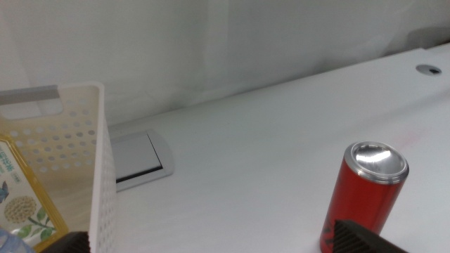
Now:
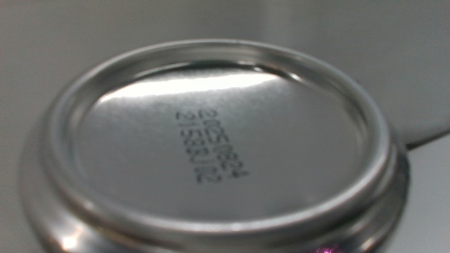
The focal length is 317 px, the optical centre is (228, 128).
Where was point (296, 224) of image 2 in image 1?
out of view
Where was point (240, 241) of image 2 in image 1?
out of view
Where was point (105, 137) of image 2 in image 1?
out of view
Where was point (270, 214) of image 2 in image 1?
out of view
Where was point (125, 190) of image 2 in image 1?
out of view
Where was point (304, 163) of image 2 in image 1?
out of view
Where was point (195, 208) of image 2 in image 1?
out of view
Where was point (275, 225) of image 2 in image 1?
out of view
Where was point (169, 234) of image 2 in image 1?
out of view
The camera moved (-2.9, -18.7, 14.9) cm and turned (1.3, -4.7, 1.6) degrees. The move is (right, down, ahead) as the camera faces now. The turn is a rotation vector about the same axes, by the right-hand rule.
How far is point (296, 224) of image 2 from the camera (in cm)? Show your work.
Match in image 1: out of view, so can't triangulate
Estimated depth ≈ 18.3 cm
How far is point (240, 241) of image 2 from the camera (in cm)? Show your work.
Match in image 1: out of view, so can't triangulate
Estimated depth ≈ 17.2 cm
